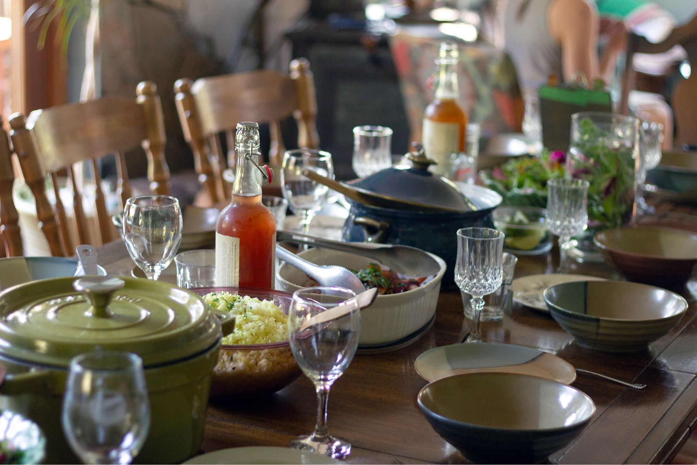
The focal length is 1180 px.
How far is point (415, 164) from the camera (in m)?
1.803
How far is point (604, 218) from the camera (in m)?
2.084
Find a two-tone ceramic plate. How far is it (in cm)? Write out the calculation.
Location: (492, 361)
Edges: (416, 359), (574, 368)
Span in pixels = √((574 - 416)² + (368 - 359)²) = 158 px
Physical span ≈ 19.9 cm
Distance from the camera = focal length · physical span / span in pixels = 1180 · 19.9 / 158 = 148.6 cm
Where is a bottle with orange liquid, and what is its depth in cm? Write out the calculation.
Location: (246, 220)
Edges: (244, 286), (249, 122)
Span in pixels = √((249 - 244)² + (286 - 122)²) = 164 px
Physical span ≈ 21.0 cm
Distance from the camera = focal length · physical span / span in pixels = 1180 · 21.0 / 164 = 151.1 cm
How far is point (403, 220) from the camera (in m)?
1.738
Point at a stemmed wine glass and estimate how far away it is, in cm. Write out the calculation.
Location: (322, 355)
Edges: (322, 452), (324, 288)
Span in pixels = √((324 - 322)² + (452 - 288)²) = 164 px
Physical span ≈ 17.6 cm
Distance from the camera = focal length · physical span / span in pixels = 1180 · 17.6 / 164 = 126.6 cm
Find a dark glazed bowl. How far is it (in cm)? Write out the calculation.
Location: (614, 313)
Edges: (547, 307), (681, 317)
Span in pixels = √((681 - 547)² + (317 - 307)²) = 134 px
Physical span ≈ 18.8 cm
Distance from the camera = focal length · physical span / span in pixels = 1180 · 18.8 / 134 = 165.6 cm
